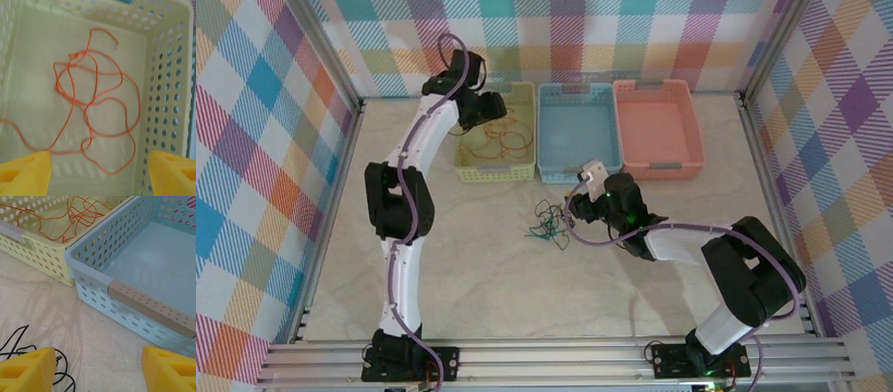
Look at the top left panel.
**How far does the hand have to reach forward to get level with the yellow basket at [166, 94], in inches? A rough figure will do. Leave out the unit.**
5

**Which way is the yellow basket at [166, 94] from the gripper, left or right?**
right

